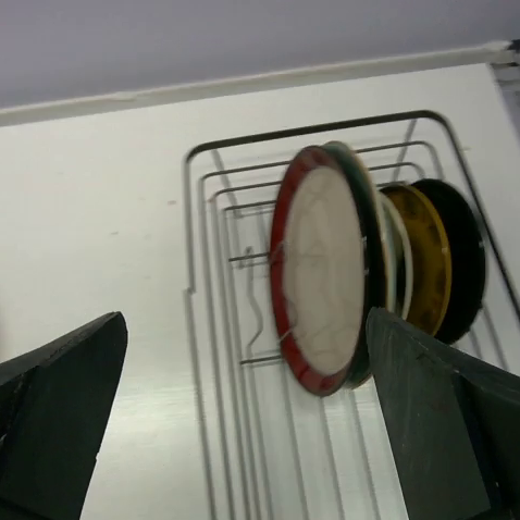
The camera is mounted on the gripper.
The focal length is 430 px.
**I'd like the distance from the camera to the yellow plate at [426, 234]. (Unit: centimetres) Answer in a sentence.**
I'd estimate 33.7 cm.

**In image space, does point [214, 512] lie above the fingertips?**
No.

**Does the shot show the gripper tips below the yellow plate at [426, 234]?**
Yes.

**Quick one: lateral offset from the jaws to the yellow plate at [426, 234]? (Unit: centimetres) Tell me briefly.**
Close to 13.6 cm to the right.

